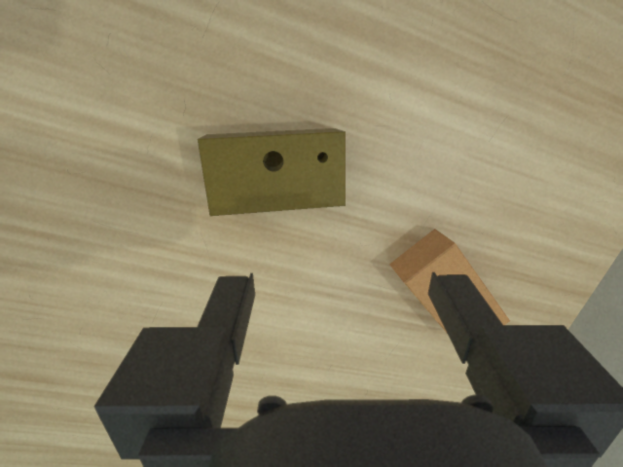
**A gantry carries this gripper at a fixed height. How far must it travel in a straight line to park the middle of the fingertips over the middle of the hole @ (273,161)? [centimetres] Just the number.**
4.0

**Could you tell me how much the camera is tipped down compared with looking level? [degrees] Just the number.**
67

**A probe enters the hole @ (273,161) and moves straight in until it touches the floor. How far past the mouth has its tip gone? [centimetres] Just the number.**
1.3

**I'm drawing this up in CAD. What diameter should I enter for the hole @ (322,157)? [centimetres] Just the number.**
0.5

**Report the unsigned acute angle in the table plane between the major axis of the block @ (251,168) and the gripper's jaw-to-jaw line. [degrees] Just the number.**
2

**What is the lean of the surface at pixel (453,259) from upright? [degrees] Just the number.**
90

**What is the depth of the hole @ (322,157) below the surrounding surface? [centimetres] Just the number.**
1.0

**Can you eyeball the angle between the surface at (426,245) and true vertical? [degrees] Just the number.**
0

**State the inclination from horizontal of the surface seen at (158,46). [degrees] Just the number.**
0

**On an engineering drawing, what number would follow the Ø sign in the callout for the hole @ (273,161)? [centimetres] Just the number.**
1.0

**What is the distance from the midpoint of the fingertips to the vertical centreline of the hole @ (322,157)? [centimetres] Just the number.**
3.5

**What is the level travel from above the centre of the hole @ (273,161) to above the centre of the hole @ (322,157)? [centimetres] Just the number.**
2.3

